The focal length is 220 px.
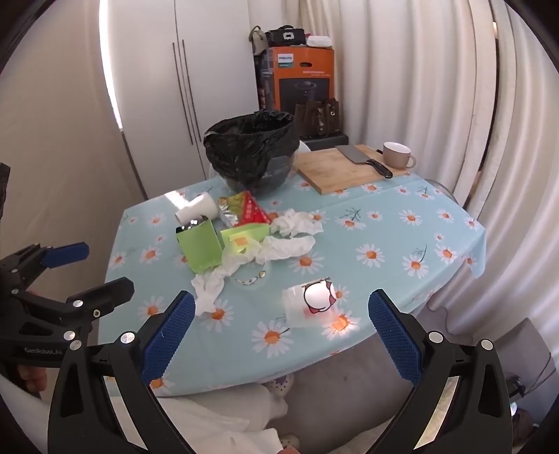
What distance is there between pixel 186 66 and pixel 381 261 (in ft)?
5.017

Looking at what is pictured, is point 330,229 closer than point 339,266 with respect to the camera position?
No

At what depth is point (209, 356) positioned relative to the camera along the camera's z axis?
27.2cm

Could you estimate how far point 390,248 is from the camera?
403 mm

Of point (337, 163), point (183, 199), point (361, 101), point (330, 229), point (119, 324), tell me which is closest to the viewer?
point (119, 324)

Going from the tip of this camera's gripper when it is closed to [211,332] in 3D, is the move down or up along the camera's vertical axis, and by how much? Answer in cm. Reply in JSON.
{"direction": "down", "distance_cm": 12.3}

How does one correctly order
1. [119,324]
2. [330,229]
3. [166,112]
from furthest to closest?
1. [166,112]
2. [330,229]
3. [119,324]

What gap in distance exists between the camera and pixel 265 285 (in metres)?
0.367

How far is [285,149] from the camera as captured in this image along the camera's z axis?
47.5 cm

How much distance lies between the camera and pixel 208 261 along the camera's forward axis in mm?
383

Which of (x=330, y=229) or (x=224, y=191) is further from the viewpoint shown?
(x=224, y=191)

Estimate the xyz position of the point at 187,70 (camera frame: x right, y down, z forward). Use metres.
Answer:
(-0.602, -1.069, 1.019)

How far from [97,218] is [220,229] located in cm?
67.0

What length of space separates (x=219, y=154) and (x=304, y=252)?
0.292m

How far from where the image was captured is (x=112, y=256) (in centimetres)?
43.7

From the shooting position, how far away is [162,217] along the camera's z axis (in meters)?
0.543

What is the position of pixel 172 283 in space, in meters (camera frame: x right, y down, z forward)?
(-0.206, 0.100, 0.376)

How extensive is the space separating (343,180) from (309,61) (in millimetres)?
1026

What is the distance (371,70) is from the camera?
0.828 meters

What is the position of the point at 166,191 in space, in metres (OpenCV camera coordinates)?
(-0.880, -0.323, 1.506)

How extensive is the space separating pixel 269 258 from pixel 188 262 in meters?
0.152

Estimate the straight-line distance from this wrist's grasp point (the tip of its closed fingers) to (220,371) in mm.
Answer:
222

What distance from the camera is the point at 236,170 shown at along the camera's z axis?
0.477m

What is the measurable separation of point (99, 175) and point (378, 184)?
1.167 m

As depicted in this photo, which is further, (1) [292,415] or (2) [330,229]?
(1) [292,415]

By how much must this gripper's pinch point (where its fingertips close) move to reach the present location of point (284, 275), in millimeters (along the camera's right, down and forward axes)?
(10, 41, 250)

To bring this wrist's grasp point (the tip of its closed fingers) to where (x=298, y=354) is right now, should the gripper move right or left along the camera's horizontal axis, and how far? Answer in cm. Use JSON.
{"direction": "right", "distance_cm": 2.7}
